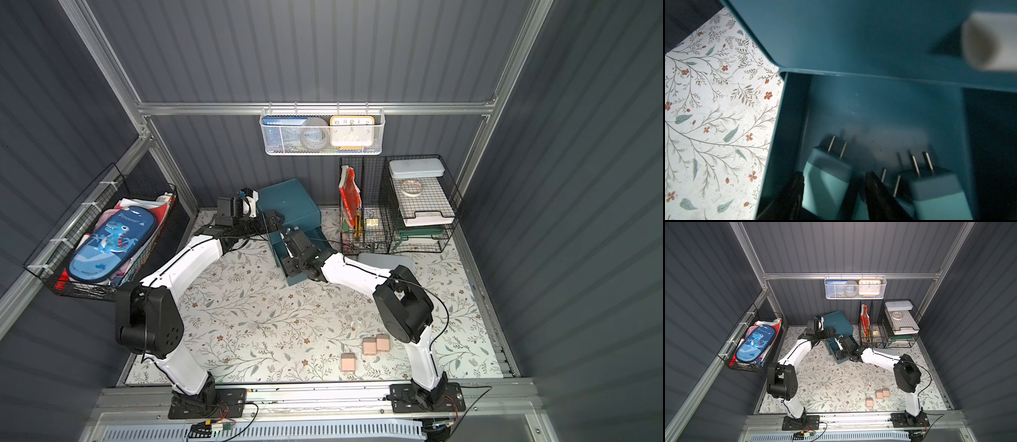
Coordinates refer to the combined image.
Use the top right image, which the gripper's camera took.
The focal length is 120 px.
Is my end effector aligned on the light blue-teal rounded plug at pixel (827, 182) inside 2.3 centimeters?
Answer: Yes
